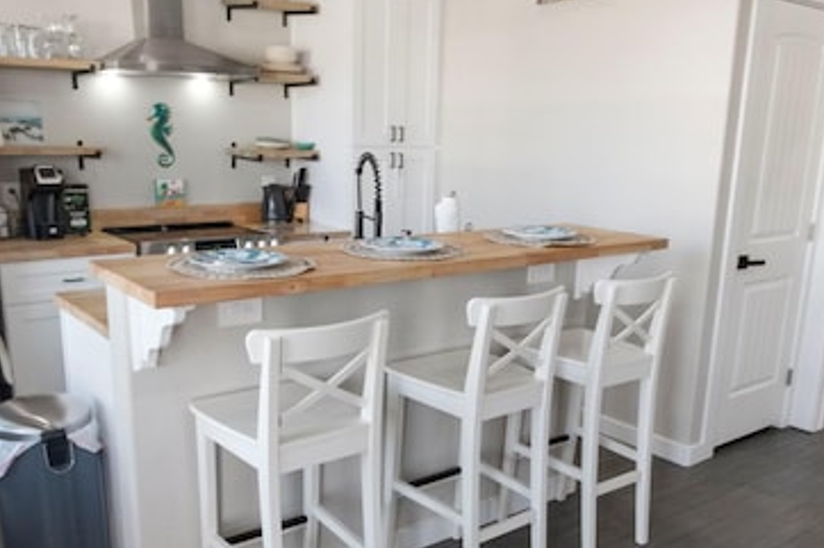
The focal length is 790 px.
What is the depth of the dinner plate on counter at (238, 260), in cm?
222.1
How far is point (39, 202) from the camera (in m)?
4.078
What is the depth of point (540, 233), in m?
2.957
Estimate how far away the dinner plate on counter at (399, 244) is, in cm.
257.8
